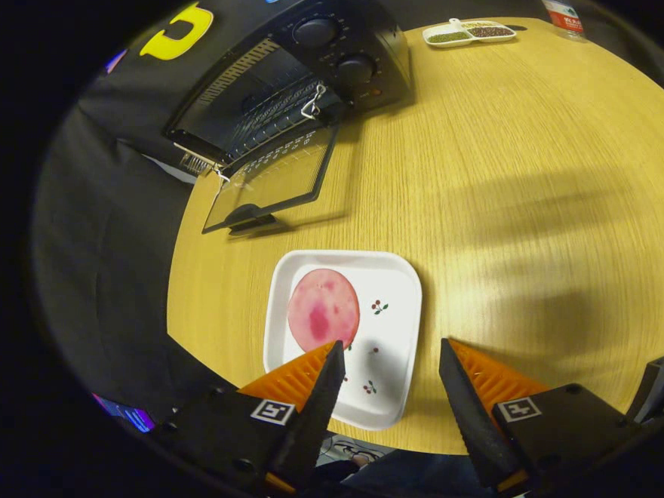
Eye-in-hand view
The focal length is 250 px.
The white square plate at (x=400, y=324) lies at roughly 169mm from the camera.
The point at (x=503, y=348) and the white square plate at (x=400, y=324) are 78mm apart.
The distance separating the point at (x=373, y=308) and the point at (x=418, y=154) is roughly 160mm.
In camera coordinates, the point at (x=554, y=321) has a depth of 102mm.
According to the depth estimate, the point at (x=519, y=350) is 114mm from the camera.
